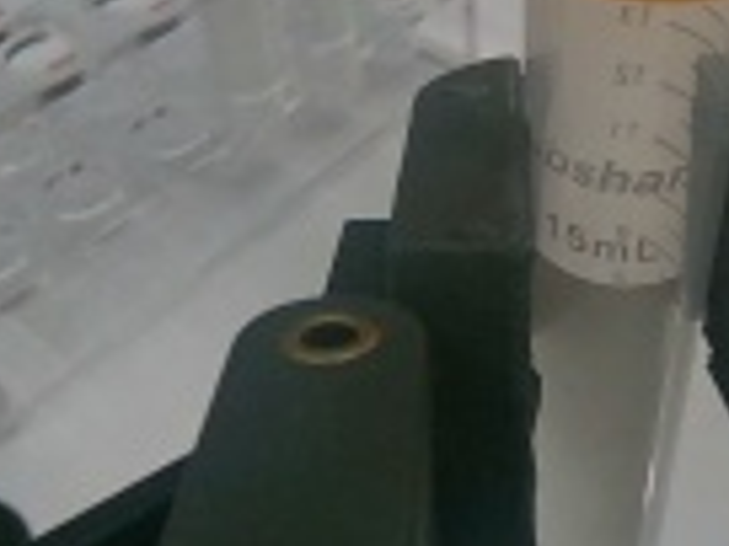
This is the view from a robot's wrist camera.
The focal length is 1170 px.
Estimate the camera's range to the surface at (222,45). Use millimetres. No need to be exact. Number only. Answer: 254
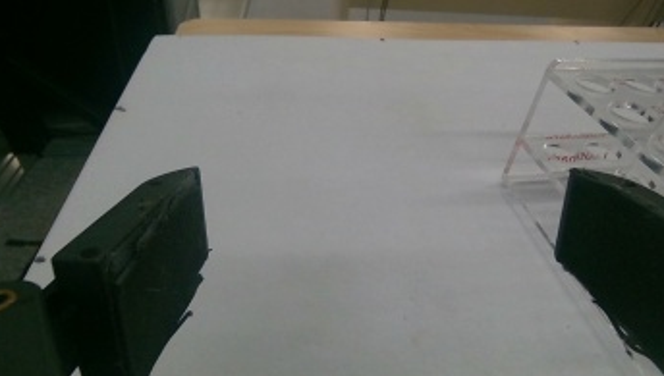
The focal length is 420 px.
Estimate the camera's range to the surface at (6,161). Use millimetres. No need to be exact. Number only. Answer: 1223
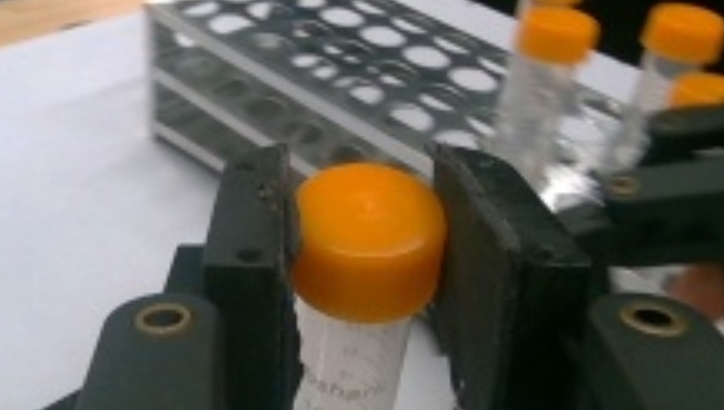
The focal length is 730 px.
Estimate the camera's range to the orange cap at (368,241). Use millimetres. No need to be exact. Number only. Answer: 86
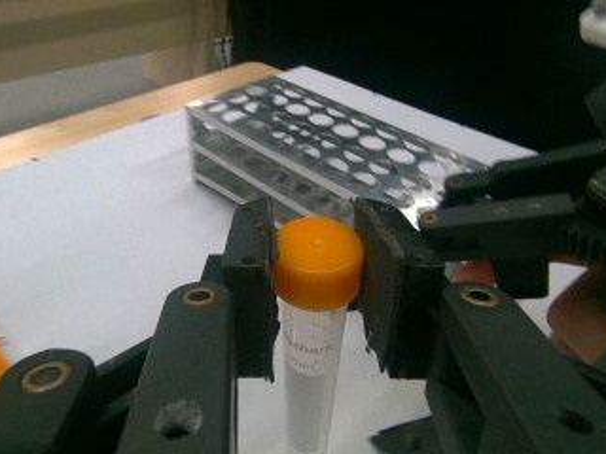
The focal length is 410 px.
Estimate the camera's range to the surface at (374,197). Use millimetres. No need to be exact. Number only. Answer: 246
